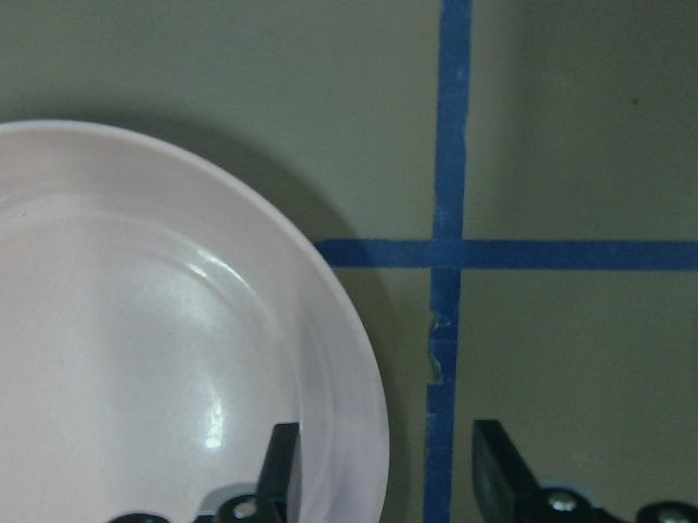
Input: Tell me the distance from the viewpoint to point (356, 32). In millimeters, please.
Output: 171 millimeters
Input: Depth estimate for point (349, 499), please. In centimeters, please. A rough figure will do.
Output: 18 centimeters
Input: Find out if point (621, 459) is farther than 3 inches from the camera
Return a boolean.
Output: True
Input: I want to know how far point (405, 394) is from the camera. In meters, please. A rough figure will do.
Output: 0.19 meters
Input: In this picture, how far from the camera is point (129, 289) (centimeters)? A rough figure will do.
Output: 18 centimeters
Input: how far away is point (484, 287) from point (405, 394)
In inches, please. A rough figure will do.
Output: 2 inches
